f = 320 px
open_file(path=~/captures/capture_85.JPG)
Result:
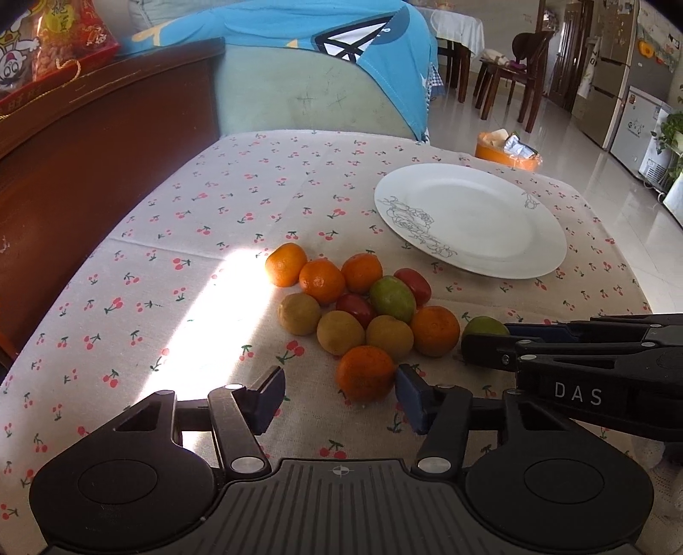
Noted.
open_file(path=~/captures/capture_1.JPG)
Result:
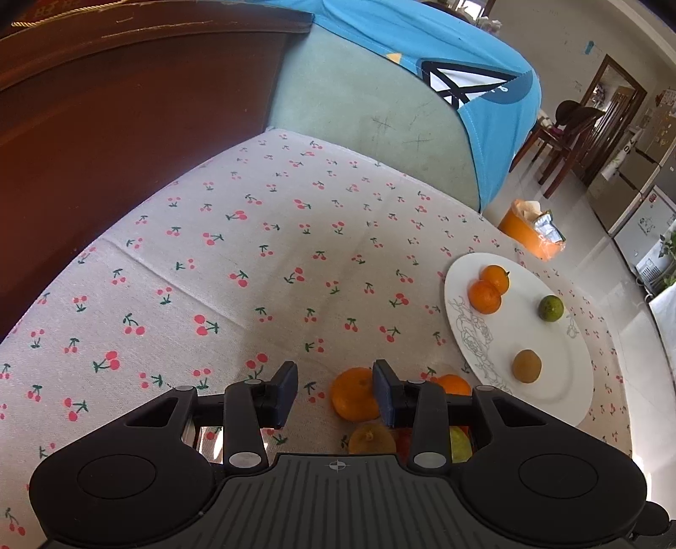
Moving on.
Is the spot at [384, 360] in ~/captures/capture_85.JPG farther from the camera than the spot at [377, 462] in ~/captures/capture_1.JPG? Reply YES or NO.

YES

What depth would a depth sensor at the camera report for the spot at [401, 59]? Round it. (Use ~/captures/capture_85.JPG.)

Approximately 0.34 m

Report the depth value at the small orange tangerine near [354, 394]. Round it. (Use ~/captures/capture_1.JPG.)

Approximately 0.17 m

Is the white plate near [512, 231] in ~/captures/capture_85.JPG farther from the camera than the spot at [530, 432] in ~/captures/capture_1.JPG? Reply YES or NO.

YES

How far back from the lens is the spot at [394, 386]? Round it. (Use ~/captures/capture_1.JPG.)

Approximately 0.11 m

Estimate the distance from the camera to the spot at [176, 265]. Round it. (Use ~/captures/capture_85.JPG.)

Approximately 0.24 m

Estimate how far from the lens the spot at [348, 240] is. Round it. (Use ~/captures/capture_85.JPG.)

Approximately 0.27 m

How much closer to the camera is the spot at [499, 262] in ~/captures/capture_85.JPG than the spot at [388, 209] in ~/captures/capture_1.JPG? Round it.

0.09 m

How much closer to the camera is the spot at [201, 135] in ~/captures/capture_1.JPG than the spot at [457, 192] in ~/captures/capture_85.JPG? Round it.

0.07 m

